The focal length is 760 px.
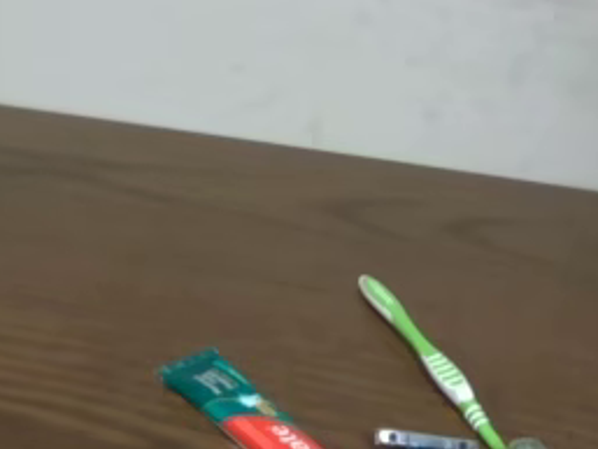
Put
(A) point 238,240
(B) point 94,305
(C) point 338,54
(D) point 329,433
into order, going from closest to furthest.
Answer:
(D) point 329,433 → (B) point 94,305 → (A) point 238,240 → (C) point 338,54

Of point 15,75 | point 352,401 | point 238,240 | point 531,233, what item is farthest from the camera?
point 15,75

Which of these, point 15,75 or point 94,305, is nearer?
point 94,305

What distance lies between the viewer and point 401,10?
57.5 centimetres

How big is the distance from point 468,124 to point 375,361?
281 mm

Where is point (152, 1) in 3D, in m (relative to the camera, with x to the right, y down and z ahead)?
(-0.115, -0.174, 0.591)

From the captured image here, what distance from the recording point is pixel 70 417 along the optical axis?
1.089 feet

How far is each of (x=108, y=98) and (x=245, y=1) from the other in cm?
14.5

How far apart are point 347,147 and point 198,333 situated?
11.00 inches

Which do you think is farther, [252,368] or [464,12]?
[464,12]

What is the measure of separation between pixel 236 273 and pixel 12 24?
1.044ft

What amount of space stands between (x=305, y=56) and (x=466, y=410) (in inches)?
13.21

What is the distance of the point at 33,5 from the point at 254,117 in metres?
0.199

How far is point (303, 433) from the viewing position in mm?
315

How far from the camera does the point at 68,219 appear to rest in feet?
1.608

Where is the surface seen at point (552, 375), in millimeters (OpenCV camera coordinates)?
(133, 80, 401)

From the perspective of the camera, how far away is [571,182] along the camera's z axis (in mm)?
625

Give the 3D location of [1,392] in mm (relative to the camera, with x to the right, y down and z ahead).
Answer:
(-139, 78, 342)

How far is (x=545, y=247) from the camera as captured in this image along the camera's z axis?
52.6cm

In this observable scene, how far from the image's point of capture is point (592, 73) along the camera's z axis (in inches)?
22.91

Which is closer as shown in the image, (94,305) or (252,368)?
(252,368)

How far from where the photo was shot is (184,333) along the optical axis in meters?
0.398

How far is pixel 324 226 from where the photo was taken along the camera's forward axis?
518 millimetres
